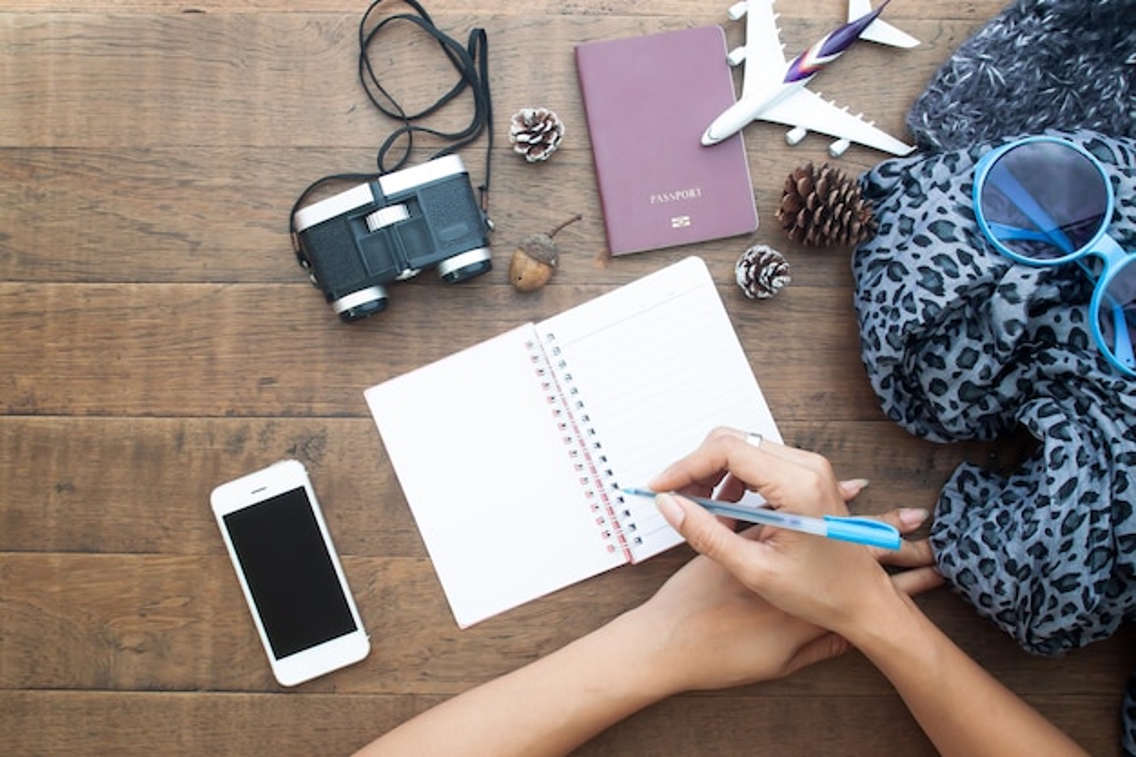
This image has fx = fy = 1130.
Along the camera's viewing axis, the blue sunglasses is 633 millimetres out.
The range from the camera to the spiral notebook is 694 millimetres.
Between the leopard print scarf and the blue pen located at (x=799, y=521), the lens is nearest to the blue pen.
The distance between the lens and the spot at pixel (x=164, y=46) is 707 millimetres.
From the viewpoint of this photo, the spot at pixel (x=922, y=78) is 707 millimetres away.
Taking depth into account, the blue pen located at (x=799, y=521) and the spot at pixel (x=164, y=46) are 485 millimetres apart.
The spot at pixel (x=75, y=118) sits 706 millimetres from the camera.
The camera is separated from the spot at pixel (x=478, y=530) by 691 millimetres.
